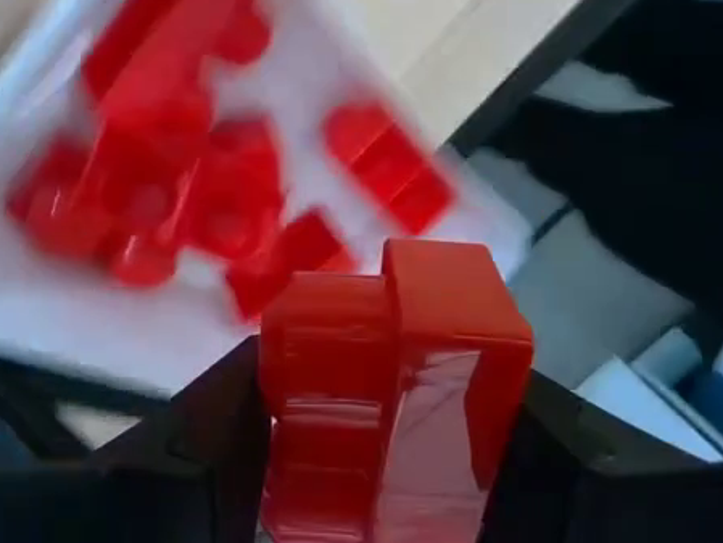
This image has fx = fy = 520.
> Is point (459, 522) set back farther from the camera than point (107, 360)?
No.
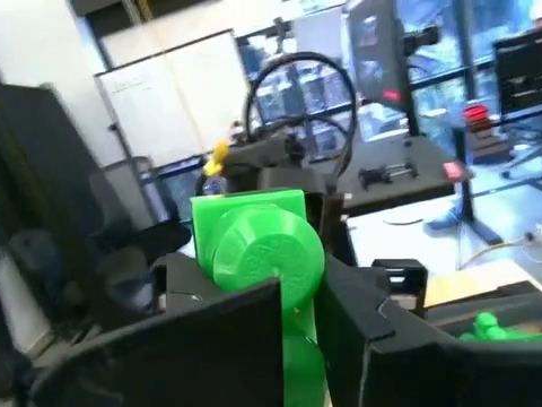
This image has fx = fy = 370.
> Is point (130, 315) set back farther from the camera than point (491, 103)?
No.
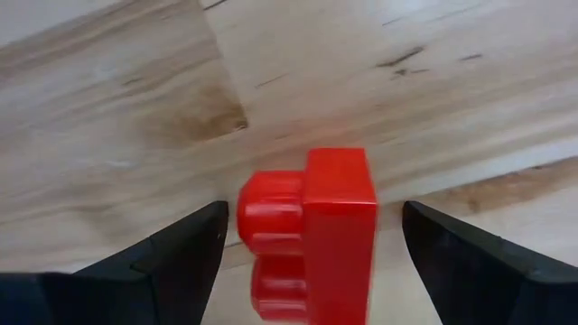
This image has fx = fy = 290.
> Is point (25, 13) set back farther from the camera than point (138, 181)?
No.
